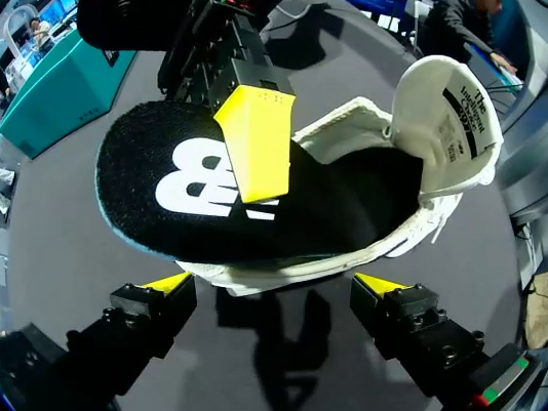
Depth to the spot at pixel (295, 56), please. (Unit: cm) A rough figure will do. Its depth is about 29 cm.
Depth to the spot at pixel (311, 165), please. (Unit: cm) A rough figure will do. Its depth is about 10 cm.
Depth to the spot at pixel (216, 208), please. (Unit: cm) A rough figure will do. Its depth is about 7 cm.
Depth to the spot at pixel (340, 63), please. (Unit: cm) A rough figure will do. Its depth is about 29 cm.
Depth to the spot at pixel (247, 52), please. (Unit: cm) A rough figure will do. Its depth is about 7 cm.
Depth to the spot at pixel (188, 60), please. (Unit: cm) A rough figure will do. Its depth is about 9 cm.
